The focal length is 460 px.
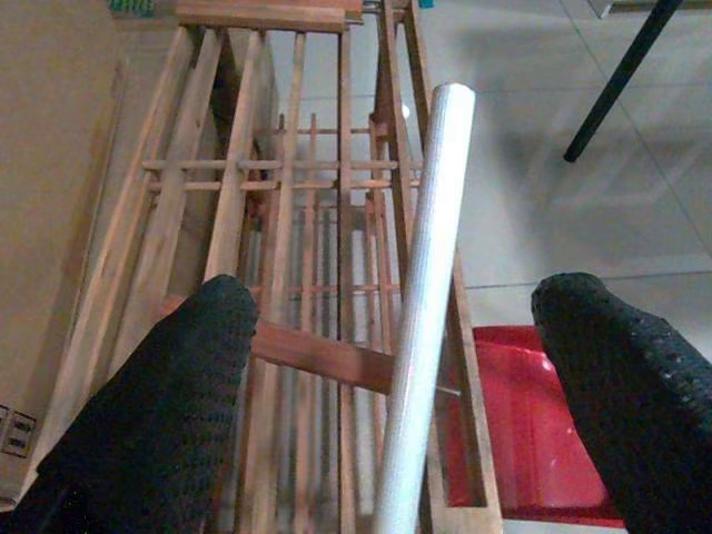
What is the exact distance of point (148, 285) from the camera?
0.30m

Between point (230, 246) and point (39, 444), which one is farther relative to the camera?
point (230, 246)

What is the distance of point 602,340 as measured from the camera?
75 mm

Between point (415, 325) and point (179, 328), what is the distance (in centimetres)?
12.9

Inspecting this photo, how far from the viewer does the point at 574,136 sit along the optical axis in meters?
1.02

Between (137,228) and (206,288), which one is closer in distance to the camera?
(206,288)

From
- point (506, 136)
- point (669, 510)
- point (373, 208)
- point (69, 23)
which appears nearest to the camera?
point (669, 510)

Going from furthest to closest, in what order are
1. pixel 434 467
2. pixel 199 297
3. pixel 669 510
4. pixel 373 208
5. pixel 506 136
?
pixel 506 136 → pixel 373 208 → pixel 434 467 → pixel 199 297 → pixel 669 510

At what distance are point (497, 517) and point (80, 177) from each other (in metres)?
0.39

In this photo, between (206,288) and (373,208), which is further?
(373,208)

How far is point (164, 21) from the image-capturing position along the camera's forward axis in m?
0.54

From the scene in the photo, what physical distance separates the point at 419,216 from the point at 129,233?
22.8 centimetres

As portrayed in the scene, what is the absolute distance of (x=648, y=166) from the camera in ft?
3.22

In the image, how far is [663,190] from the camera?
94.7cm

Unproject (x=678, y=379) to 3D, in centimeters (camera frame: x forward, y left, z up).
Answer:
(6.2, -4.3, -1.6)

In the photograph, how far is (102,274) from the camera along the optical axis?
11.91 inches

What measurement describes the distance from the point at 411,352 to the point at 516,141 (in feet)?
3.06

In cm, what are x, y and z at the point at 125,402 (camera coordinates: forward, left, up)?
(6.2, 3.2, -1.9)

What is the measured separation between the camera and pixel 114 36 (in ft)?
1.54

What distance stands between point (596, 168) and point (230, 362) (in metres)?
1.06

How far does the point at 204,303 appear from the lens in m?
0.09

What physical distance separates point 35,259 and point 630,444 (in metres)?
0.35

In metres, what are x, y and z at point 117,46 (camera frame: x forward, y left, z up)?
(0.475, 0.252, 0.228)
